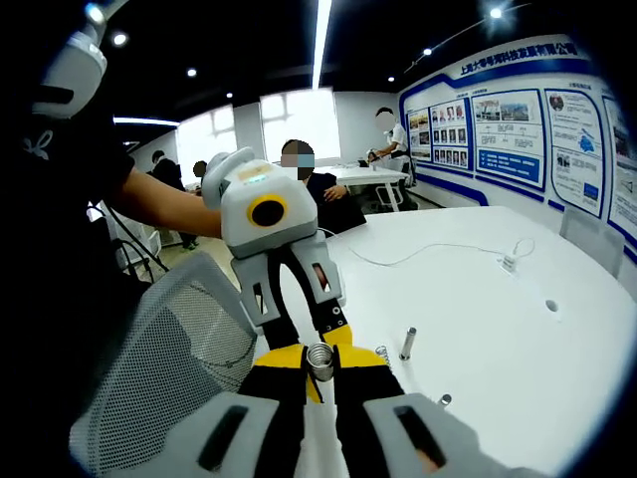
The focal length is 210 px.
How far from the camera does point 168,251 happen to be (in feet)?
9.406

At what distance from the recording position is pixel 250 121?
3888mm

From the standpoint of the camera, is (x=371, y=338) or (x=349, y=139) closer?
(x=371, y=338)

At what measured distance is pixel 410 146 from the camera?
3.928 meters

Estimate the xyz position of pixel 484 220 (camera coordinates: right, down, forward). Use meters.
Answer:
(0.670, -0.106, 0.677)

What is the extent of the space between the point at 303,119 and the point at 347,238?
430.5 cm

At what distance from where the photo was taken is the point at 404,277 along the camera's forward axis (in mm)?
428

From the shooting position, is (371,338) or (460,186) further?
(460,186)

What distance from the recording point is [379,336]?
0.297m

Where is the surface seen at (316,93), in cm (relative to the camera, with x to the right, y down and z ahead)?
(-14.0, -335.5, 371.7)

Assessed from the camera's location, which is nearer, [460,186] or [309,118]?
[460,186]

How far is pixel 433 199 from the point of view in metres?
3.517

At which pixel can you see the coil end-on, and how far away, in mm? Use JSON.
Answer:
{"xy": [318, 360], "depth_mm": 112}

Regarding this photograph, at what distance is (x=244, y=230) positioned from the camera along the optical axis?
142 millimetres

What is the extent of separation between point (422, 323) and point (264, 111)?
4927mm

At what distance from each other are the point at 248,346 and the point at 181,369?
0.149m

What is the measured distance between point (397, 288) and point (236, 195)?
36.2 centimetres

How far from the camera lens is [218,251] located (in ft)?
8.818
